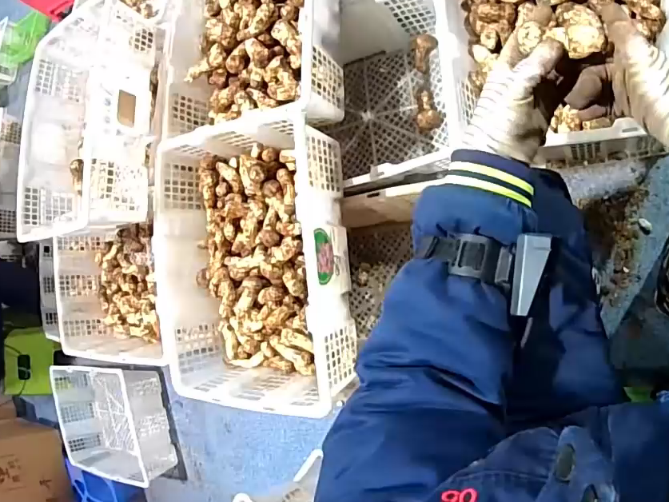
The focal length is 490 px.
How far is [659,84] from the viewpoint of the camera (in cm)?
32.0

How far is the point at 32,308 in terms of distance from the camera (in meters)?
1.665

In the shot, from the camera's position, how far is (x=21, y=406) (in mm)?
2004

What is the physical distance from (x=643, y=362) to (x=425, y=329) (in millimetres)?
654

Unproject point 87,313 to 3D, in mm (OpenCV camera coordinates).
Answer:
(-686, 182, 1216)

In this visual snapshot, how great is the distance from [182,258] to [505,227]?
71.3cm

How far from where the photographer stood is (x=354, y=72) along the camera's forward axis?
1.072 metres

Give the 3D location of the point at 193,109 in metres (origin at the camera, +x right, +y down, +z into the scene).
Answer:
(-0.306, -0.286, 0.972)

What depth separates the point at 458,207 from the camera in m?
0.380

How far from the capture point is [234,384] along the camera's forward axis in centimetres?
89.5

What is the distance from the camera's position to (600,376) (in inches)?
16.73

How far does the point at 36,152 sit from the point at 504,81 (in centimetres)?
108.2

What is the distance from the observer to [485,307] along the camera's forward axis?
374mm

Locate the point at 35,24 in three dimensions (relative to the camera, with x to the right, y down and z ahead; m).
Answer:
(-1.555, -1.031, 1.911)

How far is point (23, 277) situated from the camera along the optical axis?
1.731 metres
